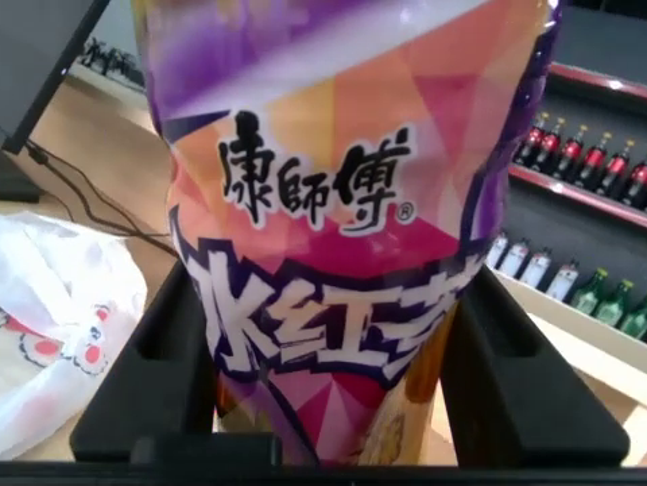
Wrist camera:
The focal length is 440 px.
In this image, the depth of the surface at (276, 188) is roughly 0.064m.
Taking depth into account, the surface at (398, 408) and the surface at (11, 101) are 0.488m apart.
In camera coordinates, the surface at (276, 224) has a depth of 0.066m.
